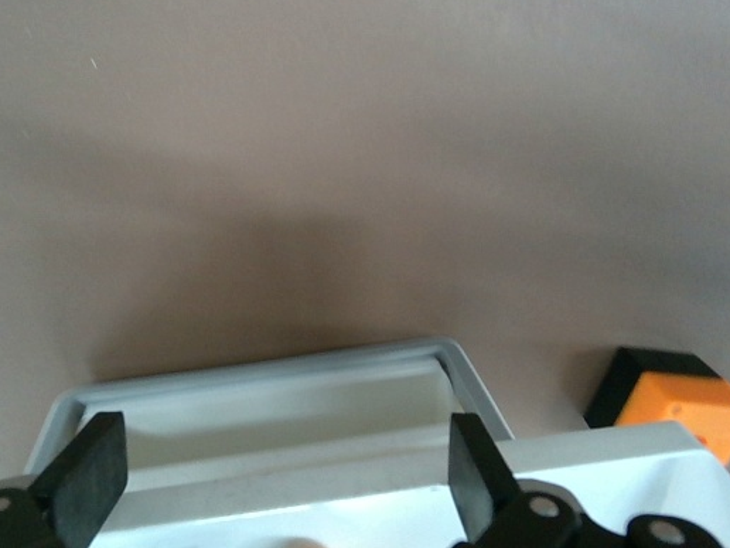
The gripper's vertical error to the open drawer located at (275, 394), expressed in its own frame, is 6.5 centimeters down.
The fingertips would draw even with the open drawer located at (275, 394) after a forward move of 21.0 centimeters.
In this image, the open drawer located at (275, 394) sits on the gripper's left.
